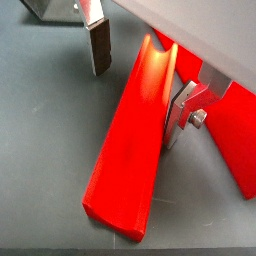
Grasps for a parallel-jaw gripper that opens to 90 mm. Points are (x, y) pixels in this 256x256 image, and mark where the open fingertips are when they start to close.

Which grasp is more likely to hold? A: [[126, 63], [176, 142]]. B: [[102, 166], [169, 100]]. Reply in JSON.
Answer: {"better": "A", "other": "too_narrow"}

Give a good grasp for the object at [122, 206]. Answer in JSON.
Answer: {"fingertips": [[111, 105], [175, 131]]}

